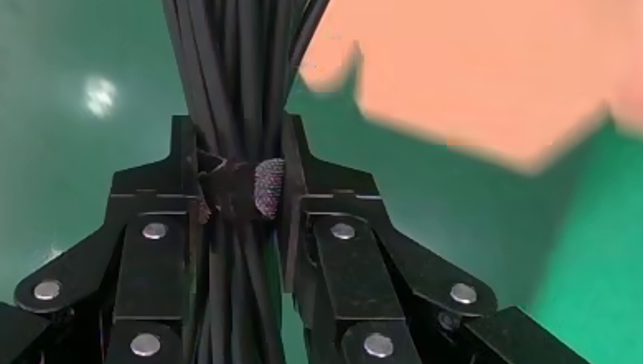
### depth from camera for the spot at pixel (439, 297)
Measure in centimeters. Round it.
12 centimeters from the camera.

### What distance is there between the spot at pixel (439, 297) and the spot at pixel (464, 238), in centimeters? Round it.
About 36 centimeters, straight-line.

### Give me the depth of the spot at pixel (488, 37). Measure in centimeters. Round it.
I'd estimate 44 centimeters.

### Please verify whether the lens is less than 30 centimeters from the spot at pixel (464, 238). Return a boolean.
false

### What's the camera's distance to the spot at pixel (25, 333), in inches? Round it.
About 4 inches from the camera.

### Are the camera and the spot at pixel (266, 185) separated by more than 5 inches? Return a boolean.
true

